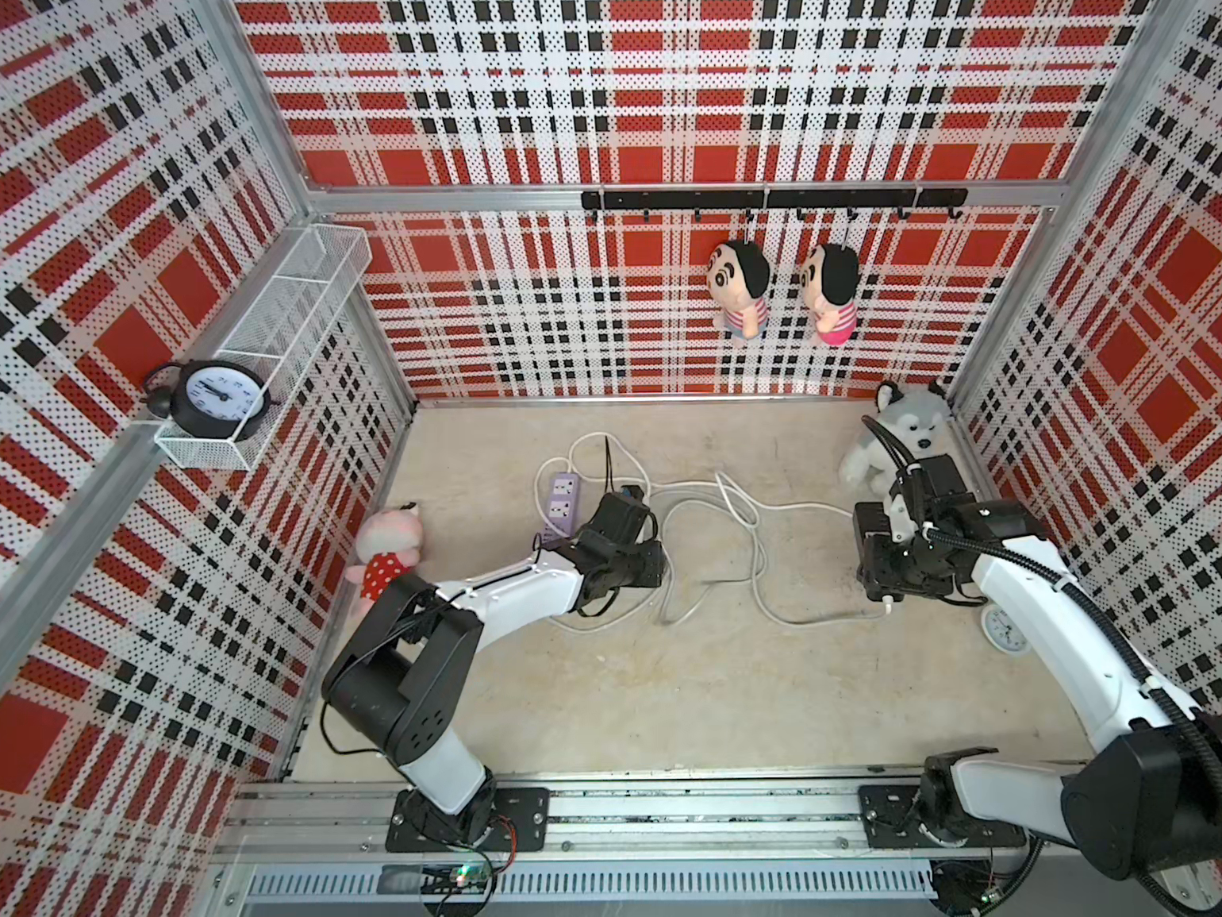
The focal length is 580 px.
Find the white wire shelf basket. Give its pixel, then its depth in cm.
(325, 267), 91.2 cm
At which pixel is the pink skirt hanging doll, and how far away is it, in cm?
(830, 276), 94.9 cm
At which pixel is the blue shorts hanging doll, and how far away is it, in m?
(739, 271), 0.925 m
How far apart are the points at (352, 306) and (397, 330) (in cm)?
10.0
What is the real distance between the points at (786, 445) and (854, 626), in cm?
38.7
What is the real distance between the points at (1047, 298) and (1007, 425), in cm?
24.4
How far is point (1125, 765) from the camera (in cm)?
39.9
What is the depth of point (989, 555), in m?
0.534
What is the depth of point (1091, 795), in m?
0.434
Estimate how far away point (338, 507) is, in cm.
102.1
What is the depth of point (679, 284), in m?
1.076
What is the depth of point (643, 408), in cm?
126.4
